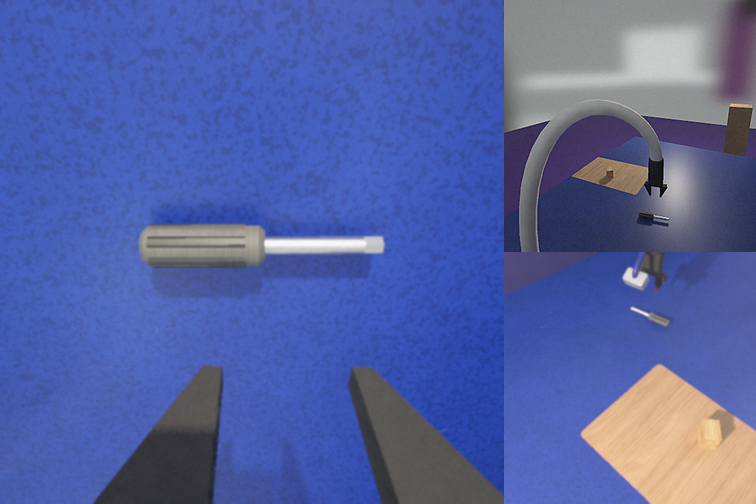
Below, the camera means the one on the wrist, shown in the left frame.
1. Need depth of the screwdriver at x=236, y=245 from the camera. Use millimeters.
177
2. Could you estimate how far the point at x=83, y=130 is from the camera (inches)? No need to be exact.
7
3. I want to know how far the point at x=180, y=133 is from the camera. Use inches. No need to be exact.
7
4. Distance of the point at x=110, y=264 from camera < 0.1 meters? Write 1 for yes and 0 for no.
0
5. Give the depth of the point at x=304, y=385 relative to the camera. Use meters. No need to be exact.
0.25
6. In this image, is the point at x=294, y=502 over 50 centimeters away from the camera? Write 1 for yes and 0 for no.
0
